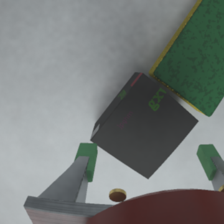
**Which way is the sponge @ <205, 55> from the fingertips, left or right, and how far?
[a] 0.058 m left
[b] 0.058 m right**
[b] 0.058 m right

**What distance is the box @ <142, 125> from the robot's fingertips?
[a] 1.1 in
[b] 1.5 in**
[b] 1.5 in

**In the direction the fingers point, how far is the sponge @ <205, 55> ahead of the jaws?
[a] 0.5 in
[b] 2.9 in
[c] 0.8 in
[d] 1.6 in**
[b] 2.9 in

